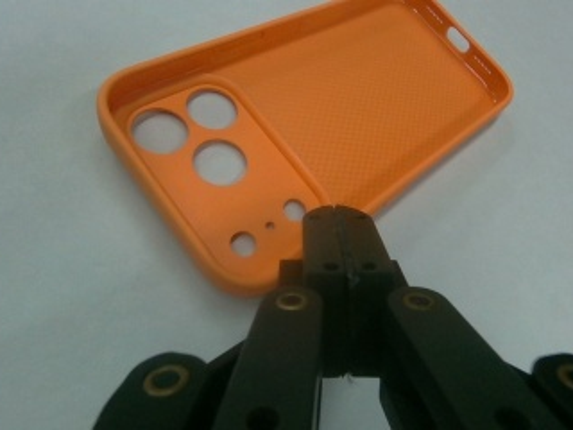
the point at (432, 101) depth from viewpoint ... 16.1 cm.
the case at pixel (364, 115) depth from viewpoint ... 14.4 cm.
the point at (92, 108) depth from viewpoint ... 12.4 cm.
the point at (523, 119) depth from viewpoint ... 17.7 cm.
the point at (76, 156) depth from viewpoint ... 11.7 cm.
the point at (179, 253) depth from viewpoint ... 11.5 cm.
